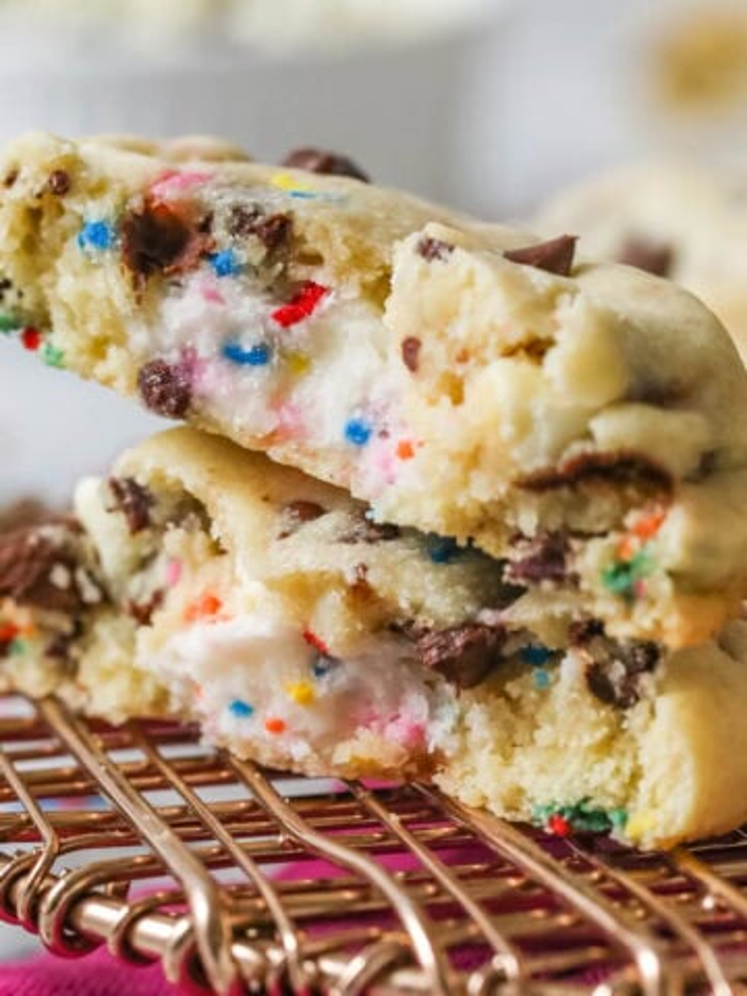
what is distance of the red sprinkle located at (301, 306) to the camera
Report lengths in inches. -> 11.0 inches
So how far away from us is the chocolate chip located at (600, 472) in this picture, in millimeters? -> 254 millimeters
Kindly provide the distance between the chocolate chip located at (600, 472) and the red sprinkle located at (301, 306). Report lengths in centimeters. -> 4.1 centimeters
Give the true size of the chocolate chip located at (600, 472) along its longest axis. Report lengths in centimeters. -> 1.3 centimeters
